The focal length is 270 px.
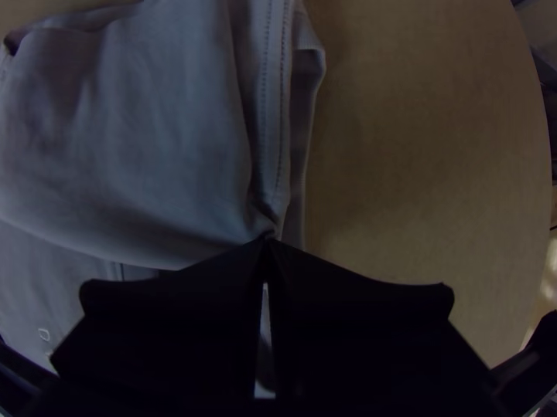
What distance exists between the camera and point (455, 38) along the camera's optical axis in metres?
0.128

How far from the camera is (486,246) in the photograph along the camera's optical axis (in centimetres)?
14.8

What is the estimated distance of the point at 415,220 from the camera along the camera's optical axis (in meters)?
0.134

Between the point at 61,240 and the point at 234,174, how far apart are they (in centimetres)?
8.7

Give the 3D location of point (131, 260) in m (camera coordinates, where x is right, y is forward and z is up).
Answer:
(-0.061, 0.098, -0.024)

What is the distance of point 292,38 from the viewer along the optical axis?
88 millimetres

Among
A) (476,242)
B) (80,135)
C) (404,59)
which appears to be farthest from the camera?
(476,242)

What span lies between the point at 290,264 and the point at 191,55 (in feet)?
0.276

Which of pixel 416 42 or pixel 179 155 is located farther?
pixel 416 42

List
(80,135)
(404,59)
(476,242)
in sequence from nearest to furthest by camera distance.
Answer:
(80,135)
(404,59)
(476,242)

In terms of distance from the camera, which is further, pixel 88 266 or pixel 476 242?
pixel 476 242

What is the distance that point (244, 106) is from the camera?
9.6 cm

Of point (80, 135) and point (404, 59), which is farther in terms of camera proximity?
point (404, 59)

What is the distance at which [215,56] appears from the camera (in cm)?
8.6

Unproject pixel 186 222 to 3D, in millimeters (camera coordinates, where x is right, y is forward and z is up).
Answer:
(-36, 101, -6)

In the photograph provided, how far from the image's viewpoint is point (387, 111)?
0.124m

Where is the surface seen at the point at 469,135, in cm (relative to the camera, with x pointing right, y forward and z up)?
(12.5, 13.6, 4.3)

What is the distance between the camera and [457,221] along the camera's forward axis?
140mm

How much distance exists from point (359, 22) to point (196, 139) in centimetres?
11.2

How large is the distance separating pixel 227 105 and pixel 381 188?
0.085 metres

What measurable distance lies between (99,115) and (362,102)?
124 mm

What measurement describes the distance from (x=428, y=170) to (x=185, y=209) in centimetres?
12.7

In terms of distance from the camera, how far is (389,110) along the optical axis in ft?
0.408
